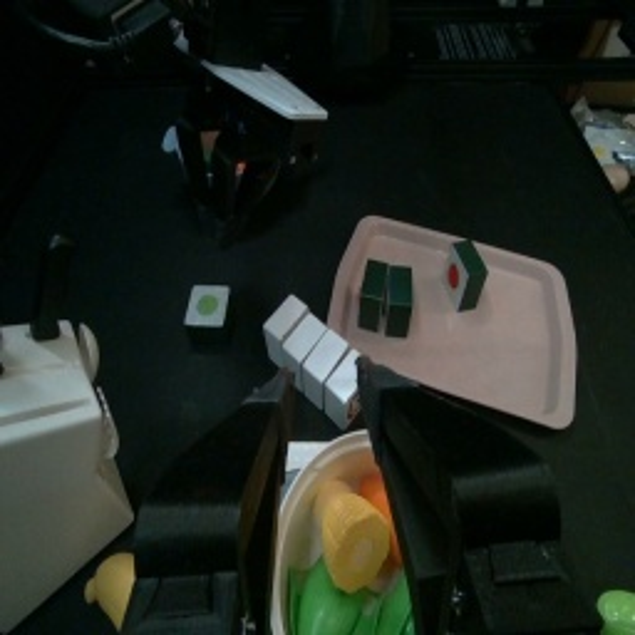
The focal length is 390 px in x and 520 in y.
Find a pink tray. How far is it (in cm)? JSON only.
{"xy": [497, 348], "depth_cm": 39.5}
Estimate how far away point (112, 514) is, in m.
0.290
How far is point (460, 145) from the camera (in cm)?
55.8
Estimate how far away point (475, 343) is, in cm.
39.8
